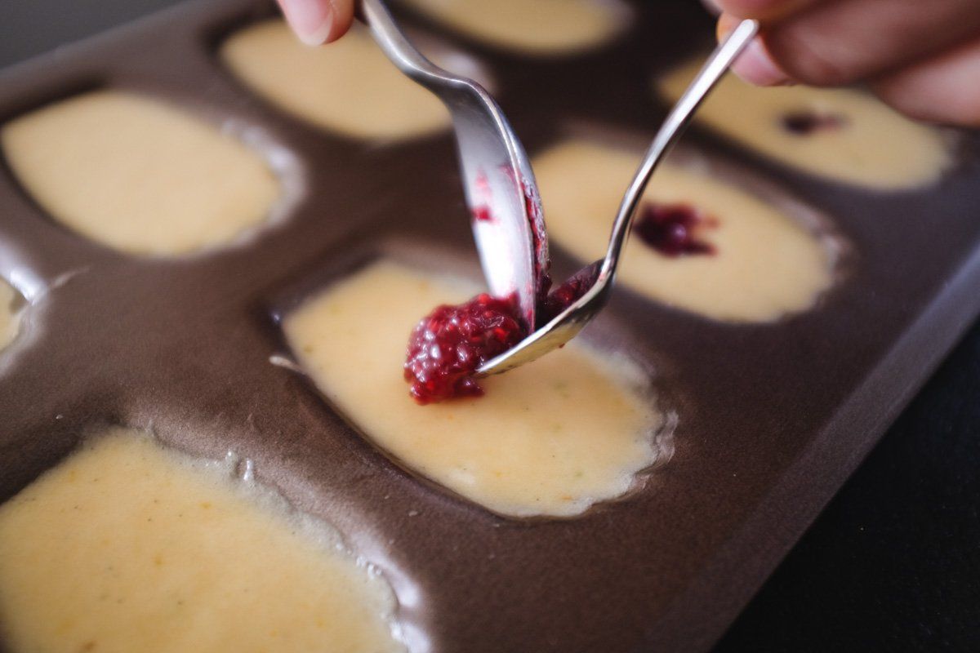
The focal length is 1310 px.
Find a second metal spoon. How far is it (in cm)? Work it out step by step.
Location: (627, 211)
Opposite edges: (498, 373), (748, 20)
Apparent size = sqrt((748 - 498)**2 + (373 - 20)**2) = 433 px
Actual size ~ 8.5 cm
Depth = focal length * actual size / apparent size = 1310 * 8.5 / 433 = 25.7 cm
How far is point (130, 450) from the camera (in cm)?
26.6
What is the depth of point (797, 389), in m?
0.286
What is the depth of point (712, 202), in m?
0.347
